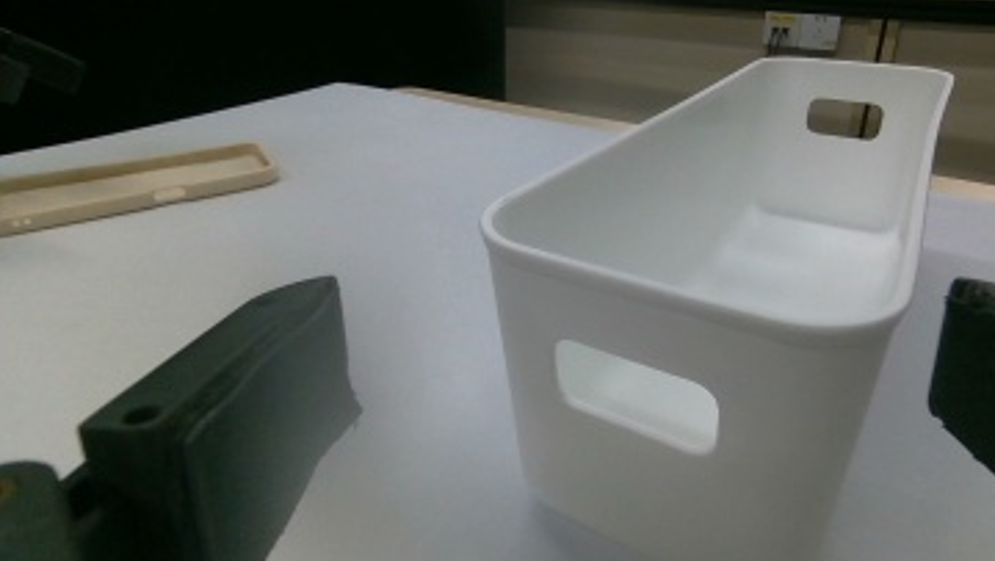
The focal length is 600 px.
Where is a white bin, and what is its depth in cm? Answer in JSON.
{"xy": [703, 258], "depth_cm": 31.4}
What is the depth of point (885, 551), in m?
0.180
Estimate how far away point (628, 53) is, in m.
1.665
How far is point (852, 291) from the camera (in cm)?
29.9
